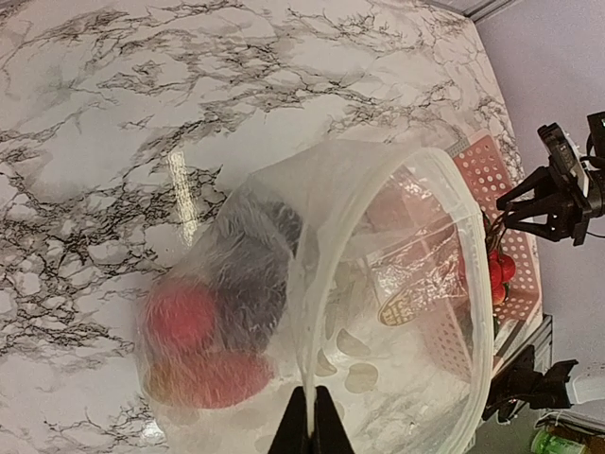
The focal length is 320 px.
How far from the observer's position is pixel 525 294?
43.4 cm

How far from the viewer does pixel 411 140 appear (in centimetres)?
41.7

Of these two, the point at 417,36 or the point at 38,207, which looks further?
the point at 417,36

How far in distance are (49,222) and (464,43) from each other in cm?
72.6

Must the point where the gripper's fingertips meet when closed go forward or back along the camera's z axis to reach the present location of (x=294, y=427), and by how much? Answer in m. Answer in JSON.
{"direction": "back", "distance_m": 0.025}

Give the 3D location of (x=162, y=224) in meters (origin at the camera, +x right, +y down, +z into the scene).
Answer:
(-0.139, -0.008, 0.281)

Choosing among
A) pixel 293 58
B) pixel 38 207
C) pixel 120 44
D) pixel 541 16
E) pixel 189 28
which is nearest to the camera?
pixel 38 207

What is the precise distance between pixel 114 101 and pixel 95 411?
31.3 cm

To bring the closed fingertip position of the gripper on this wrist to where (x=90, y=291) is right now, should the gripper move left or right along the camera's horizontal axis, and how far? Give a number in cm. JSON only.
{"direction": "left", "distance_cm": 20.5}

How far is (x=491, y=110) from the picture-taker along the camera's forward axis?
1.711 ft

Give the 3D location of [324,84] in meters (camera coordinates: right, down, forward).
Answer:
(0.020, -0.182, 0.364)

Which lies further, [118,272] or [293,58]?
[293,58]

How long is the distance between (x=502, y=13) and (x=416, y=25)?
27.4 centimetres

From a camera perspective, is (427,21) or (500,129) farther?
(500,129)

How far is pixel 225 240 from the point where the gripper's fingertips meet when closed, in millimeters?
229

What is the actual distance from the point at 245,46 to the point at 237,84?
0.055 metres

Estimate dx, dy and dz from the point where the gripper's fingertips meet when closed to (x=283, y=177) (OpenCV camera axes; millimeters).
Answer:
(-27, -111, 235)

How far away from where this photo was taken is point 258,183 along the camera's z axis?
0.320m

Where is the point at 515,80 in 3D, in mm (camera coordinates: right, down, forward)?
(445, -327, 533)

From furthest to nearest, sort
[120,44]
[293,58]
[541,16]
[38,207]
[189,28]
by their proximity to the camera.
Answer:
[541,16], [293,58], [189,28], [120,44], [38,207]

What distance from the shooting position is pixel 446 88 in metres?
0.465

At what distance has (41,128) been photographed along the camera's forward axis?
0.753 ft

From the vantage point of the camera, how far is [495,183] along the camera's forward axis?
1.326 feet

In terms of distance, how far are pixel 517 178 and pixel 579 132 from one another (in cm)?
16.8

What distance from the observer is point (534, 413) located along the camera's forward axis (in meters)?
0.569

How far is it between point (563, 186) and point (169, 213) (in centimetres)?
42.3

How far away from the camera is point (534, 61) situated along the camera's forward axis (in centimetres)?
48.1
